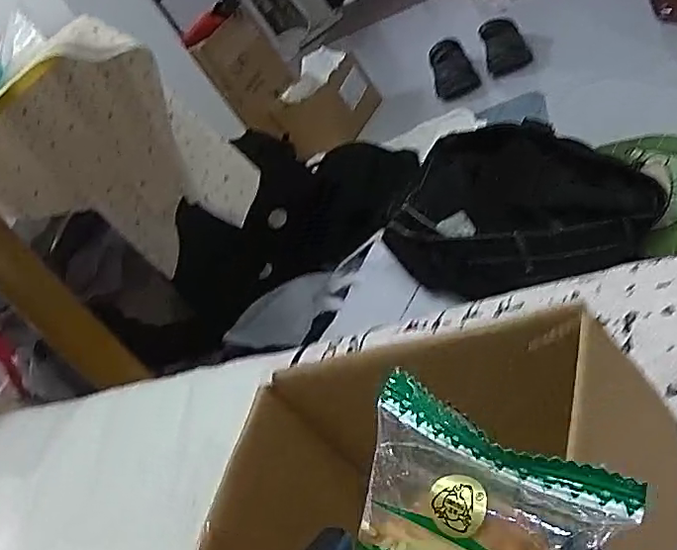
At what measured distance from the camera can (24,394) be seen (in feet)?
4.33

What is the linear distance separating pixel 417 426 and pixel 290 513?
0.19 metres

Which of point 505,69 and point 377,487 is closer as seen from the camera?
point 377,487

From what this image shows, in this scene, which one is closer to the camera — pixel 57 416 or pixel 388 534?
pixel 388 534

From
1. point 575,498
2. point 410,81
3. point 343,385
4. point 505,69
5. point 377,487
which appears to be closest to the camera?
point 575,498

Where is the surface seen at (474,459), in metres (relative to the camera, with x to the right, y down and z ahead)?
(0.024, 0.033, 0.128)

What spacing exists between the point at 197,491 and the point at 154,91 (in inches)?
22.25

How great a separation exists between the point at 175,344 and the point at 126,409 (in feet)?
2.83

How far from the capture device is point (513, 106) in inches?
63.17

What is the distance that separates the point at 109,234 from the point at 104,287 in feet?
0.37

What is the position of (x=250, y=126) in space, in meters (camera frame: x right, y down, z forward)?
(-0.231, -0.384, 1.881)

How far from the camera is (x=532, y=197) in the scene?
1012 millimetres

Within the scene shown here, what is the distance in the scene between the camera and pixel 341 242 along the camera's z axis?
137.8 cm

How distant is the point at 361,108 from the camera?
1.96 metres

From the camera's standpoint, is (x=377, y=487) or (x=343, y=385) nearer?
(x=377, y=487)

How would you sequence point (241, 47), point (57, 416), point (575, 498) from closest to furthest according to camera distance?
point (575, 498) → point (57, 416) → point (241, 47)

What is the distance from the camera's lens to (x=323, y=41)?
291.2 cm

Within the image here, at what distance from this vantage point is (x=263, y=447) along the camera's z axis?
30.9 centimetres

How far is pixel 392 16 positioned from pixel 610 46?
1234 mm

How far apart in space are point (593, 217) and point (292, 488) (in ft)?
2.62

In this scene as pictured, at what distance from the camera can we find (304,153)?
1.88 meters

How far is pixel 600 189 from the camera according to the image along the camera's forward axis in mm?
1028

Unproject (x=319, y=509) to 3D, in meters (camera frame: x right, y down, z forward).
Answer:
(-0.010, 0.105, 0.324)
